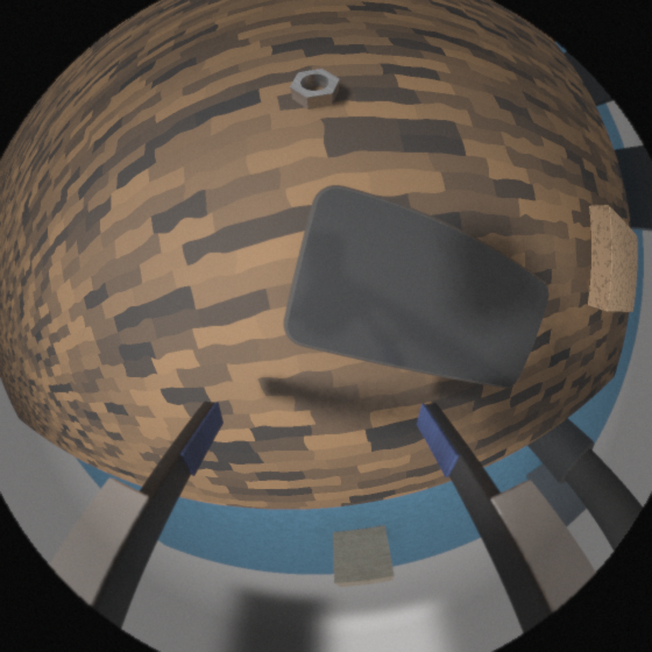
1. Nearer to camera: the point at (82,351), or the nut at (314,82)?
Going with the nut at (314,82).
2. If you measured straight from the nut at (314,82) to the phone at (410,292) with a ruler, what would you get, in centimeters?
Around 11.1 centimeters, point to point.
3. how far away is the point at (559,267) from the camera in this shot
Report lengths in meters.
It's 0.089 meters away.
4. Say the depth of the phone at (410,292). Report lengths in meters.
Approximately 0.087 meters.
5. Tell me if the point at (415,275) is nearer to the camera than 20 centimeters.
yes
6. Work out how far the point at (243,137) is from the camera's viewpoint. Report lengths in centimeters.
It's roughly 7.4 centimeters from the lens.
